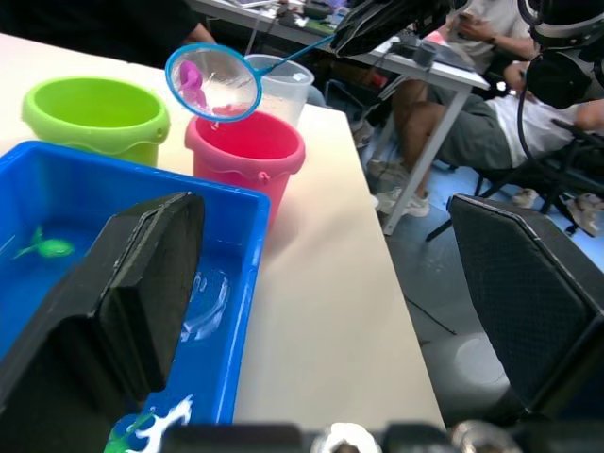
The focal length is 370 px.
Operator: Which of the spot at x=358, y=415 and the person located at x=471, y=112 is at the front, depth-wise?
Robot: Between the spot at x=358, y=415 and the person located at x=471, y=112, the one more in the foreground is the spot at x=358, y=415.
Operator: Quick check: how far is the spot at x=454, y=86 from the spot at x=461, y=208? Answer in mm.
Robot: The segment joining the spot at x=454, y=86 and the spot at x=461, y=208 has a length of 1129 mm.
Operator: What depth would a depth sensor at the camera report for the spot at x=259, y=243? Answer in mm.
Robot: The distance from the camera to the spot at x=259, y=243 is 260 mm.
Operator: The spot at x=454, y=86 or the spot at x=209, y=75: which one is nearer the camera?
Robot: Checking the spot at x=454, y=86 against the spot at x=209, y=75, the one with less depth is the spot at x=209, y=75.
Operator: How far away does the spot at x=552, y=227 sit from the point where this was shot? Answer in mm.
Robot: The spot at x=552, y=227 lies at roughly 70 mm from the camera.
